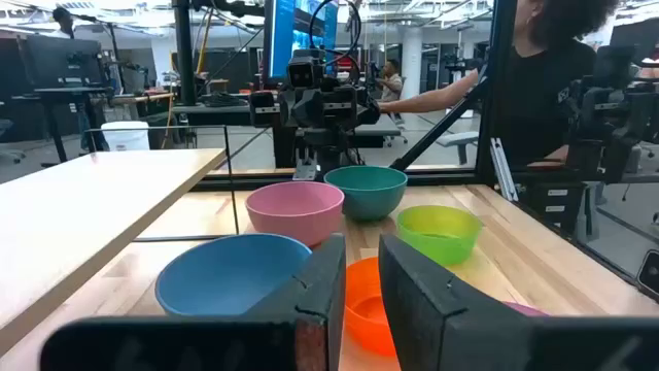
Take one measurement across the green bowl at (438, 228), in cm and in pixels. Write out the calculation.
Physical size ~ 12.1 cm
Opposite edges: (398, 215), (473, 246)
Apparent size = sqrt((473 - 398)**2 + (246 - 215)**2) = 81 px
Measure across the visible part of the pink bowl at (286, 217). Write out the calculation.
Physical size ~ 14.8 cm
Opposite edges: (248, 198), (340, 221)
Apparent size = sqrt((340 - 248)**2 + (221 - 198)**2) = 95 px
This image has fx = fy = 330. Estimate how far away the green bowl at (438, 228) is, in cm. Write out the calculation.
Depth = focal length * physical size / apparent size = 330 * 12.1 / 81 = 49.3 cm
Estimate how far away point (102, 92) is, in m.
4.104
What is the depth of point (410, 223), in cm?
53.1
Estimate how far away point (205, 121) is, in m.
1.182
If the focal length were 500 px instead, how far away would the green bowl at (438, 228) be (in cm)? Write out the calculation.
Depth = focal length * physical size / apparent size = 500 * 12.1 / 81 = 74.7 cm
